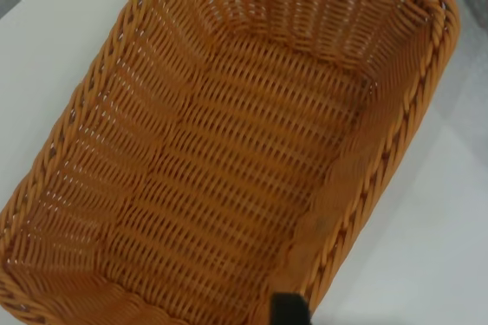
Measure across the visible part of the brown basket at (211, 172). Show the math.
True size ≈ 20.7 cm
Edge pixels: (84, 77), (355, 239)
Size in pixels = √((355 − 84)² + (239 − 77)²) = 316 px
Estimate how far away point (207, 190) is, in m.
0.404
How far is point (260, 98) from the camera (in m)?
0.412
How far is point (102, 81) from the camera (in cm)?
36.1
